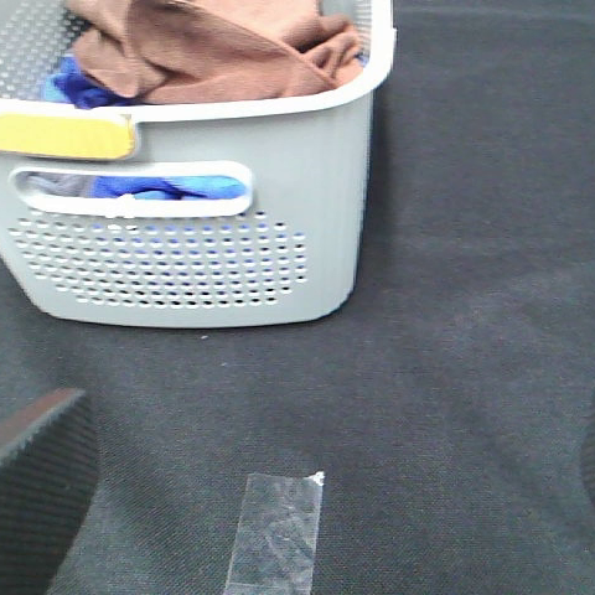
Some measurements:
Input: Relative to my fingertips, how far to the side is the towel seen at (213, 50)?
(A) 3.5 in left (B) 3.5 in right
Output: A
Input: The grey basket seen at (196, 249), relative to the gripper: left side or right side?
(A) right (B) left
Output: B
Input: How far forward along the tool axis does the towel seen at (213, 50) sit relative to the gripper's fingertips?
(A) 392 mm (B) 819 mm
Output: A
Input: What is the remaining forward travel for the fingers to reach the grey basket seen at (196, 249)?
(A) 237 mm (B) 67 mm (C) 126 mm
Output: A
